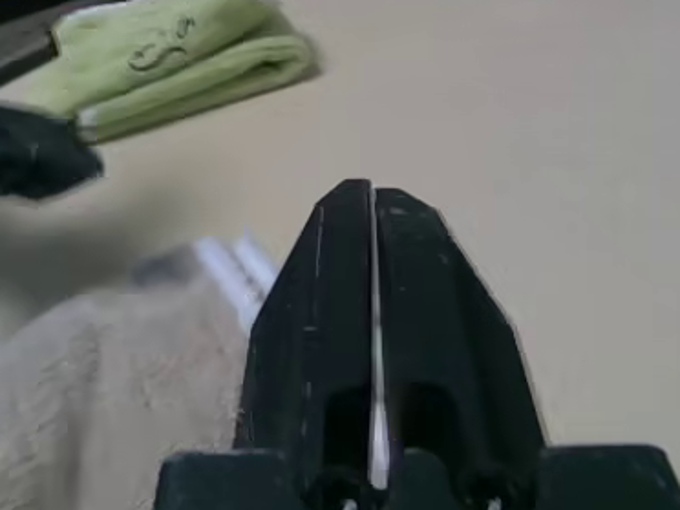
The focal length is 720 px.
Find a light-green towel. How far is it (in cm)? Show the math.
Position in the image: (174, 55)
Edges: (30, 94), (286, 19)
Apparent size = √((286 - 30)² + (94 - 19)²) = 267 px
Physical size ≈ 17.5 cm
Distance from the camera = focal length × physical size / apparent size = 720 × 17.5 / 267 = 47.2 cm
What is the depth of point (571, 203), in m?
0.29
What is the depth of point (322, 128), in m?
0.40
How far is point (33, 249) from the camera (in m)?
0.34
